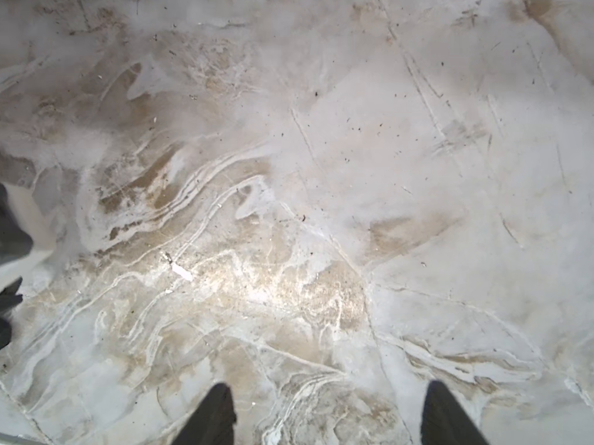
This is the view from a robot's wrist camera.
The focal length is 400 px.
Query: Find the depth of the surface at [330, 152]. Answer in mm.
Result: Around 232 mm.
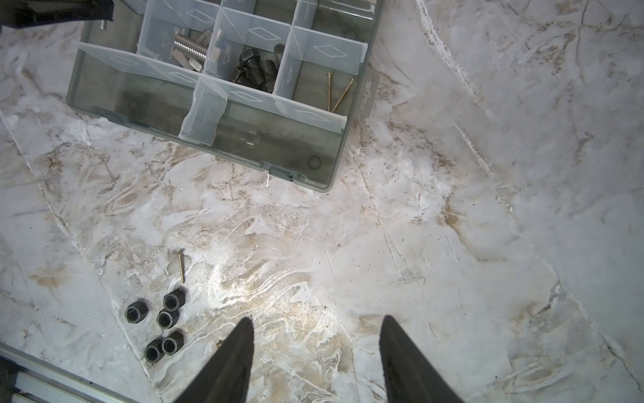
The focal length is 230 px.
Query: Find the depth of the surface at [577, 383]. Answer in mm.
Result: Around 243 mm.
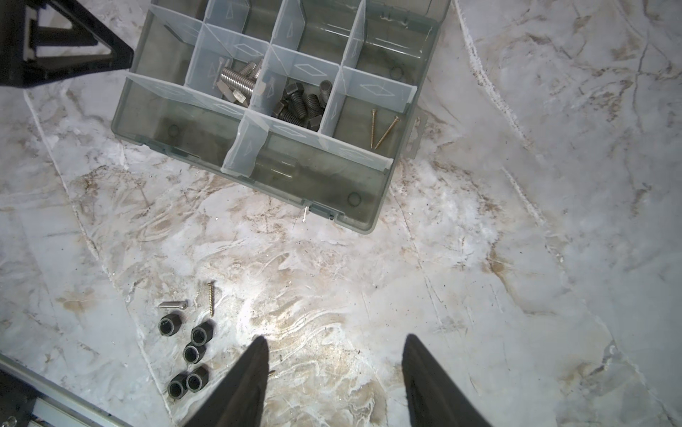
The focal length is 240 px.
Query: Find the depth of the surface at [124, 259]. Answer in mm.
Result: Around 305 mm.
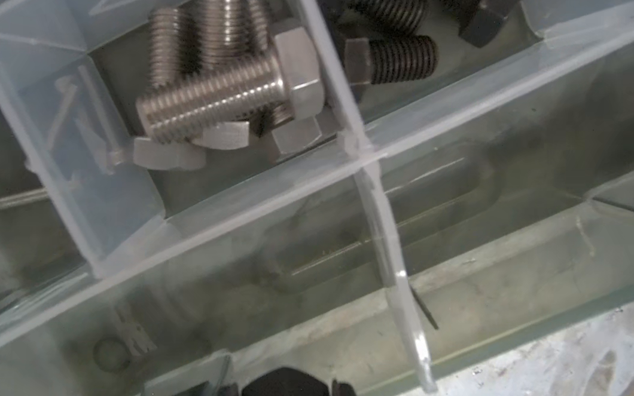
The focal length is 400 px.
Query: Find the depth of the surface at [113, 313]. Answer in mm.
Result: Around 162 mm.
